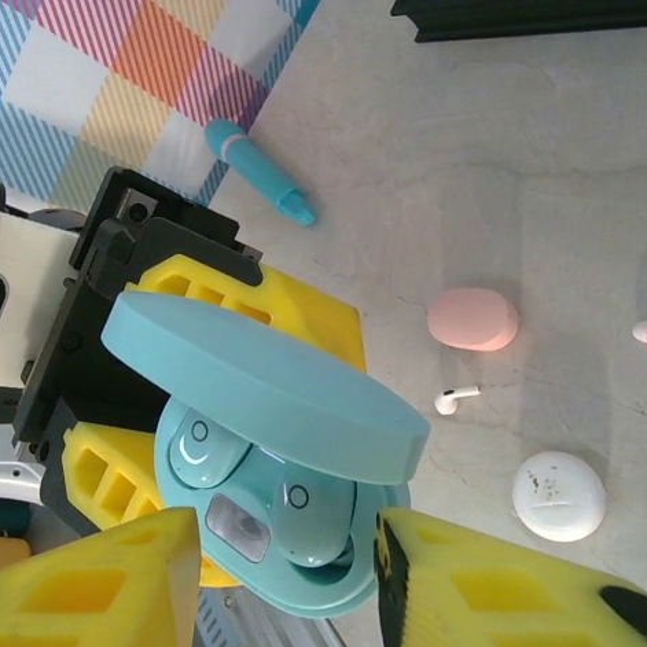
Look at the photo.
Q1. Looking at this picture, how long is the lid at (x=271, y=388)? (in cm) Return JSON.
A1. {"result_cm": 5.4}

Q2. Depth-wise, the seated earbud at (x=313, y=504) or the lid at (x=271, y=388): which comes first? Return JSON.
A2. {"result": "lid"}

